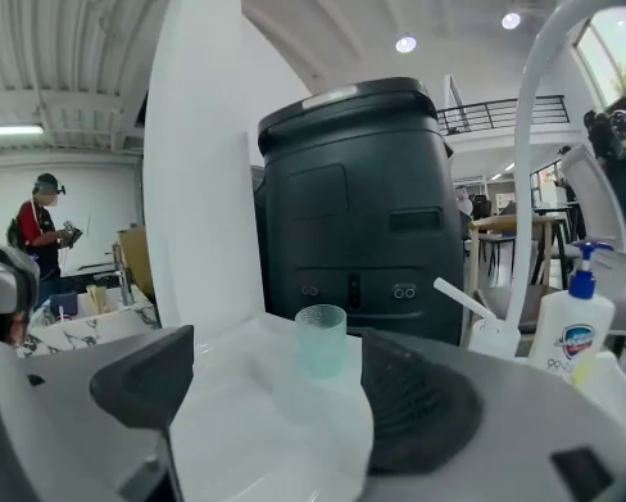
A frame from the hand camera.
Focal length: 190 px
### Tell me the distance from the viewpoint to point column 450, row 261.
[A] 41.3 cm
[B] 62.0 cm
A

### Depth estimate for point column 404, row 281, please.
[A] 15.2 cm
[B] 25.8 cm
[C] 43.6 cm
C

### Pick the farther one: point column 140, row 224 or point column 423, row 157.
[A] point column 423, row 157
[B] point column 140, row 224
B

